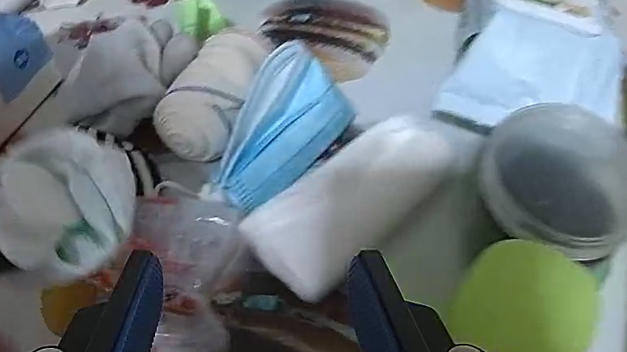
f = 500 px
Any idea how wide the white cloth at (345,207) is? 4.4 cm
